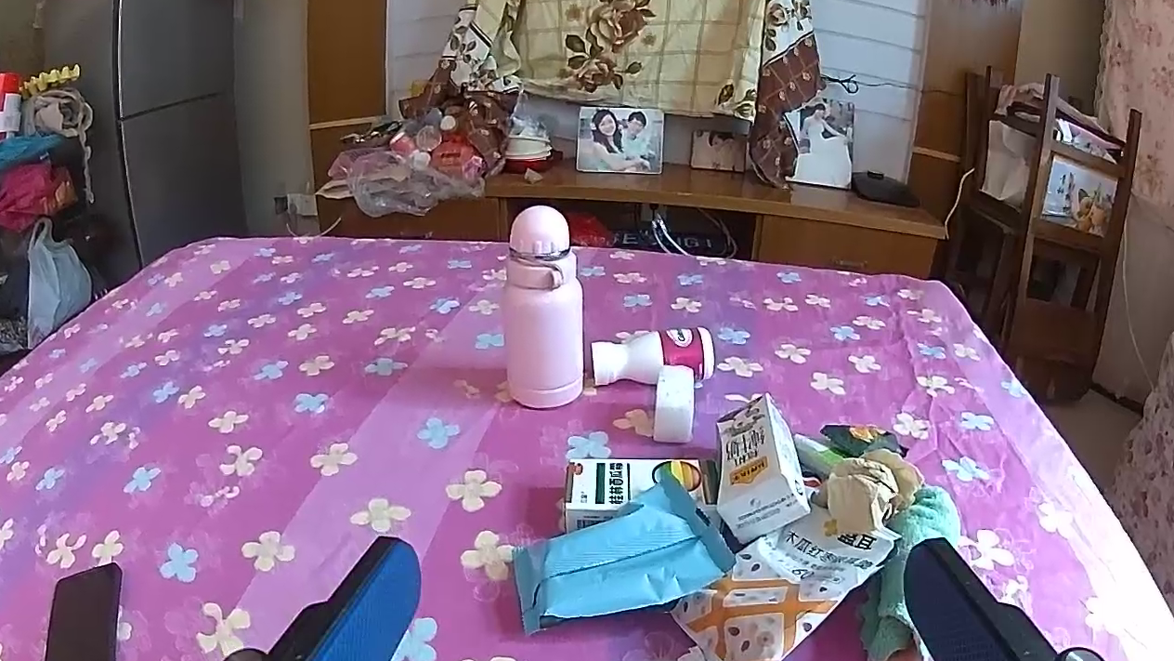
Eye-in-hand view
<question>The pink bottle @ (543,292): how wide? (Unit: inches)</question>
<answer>Something like 2.5 in.</answer>
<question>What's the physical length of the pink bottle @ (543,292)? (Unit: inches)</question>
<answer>Roughly 6.7 in at its longest.</answer>
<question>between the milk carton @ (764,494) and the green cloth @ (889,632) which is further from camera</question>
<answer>The milk carton is further away.</answer>
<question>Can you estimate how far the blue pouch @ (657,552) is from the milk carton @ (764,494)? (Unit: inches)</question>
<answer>Around 2.9 in.</answer>
